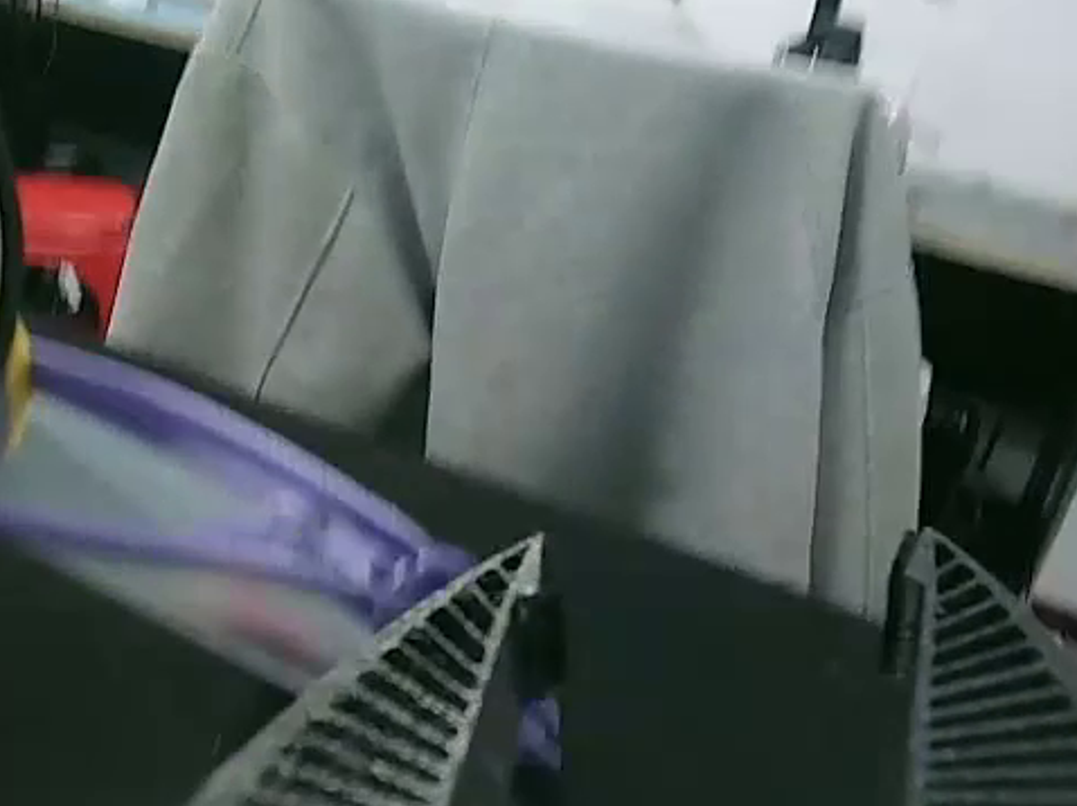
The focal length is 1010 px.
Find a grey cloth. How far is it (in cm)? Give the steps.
Pixel: (641, 257)
Edges: (176, 105), (919, 372)
Size in pixels = √((919 − 176)² + (372 − 105)²) = 790 px
Physical size ≈ 46.6 cm
Depth = focal length × physical size / size in pixels = 1010 × 46.6 / 790 = 59.6 cm
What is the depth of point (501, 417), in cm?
62.1
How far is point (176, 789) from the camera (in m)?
0.309
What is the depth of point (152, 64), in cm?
217.3
